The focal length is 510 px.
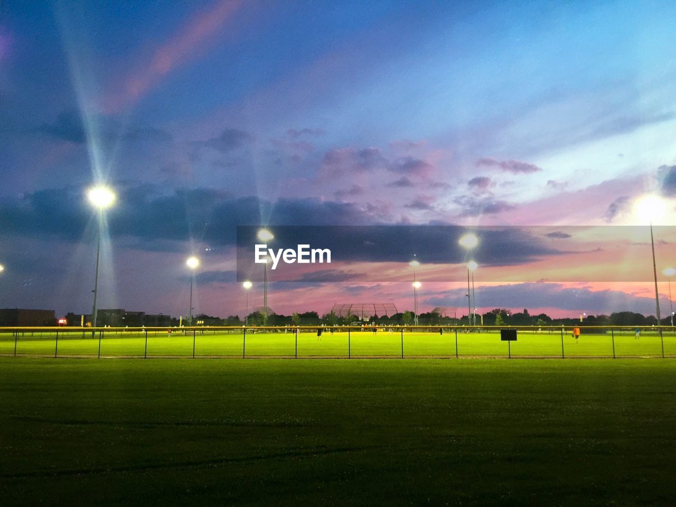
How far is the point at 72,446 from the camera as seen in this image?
7102 millimetres

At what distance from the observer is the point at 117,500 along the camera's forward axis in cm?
496

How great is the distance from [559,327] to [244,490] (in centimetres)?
2255

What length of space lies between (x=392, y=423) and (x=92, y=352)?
24.9 m

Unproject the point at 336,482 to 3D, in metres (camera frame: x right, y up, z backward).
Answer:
(-0.02, -2.44, -5.42)

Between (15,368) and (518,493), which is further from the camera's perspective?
(15,368)

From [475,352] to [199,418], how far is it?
22.8 metres

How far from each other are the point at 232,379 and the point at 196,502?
10252 millimetres

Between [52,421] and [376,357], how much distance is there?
17.1m

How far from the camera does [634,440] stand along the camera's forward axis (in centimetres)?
727

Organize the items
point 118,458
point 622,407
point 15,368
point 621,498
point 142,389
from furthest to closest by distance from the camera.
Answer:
point 15,368, point 142,389, point 622,407, point 118,458, point 621,498

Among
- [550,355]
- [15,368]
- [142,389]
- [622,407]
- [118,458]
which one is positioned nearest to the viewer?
[118,458]

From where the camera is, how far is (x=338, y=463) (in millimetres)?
6164

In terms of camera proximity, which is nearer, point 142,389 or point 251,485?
point 251,485

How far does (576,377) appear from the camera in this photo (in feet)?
50.0

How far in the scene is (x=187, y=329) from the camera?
68.5 ft

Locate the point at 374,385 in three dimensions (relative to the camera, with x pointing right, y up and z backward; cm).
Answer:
(98, -351, -1359)

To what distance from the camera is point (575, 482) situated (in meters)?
5.45

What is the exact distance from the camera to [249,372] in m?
16.9

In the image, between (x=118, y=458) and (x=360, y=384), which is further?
(x=360, y=384)

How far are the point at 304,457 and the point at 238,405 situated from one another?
420 centimetres

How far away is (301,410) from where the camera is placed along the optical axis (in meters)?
9.76

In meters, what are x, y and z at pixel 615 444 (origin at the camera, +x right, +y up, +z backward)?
(3.85, -2.65, -7.09)
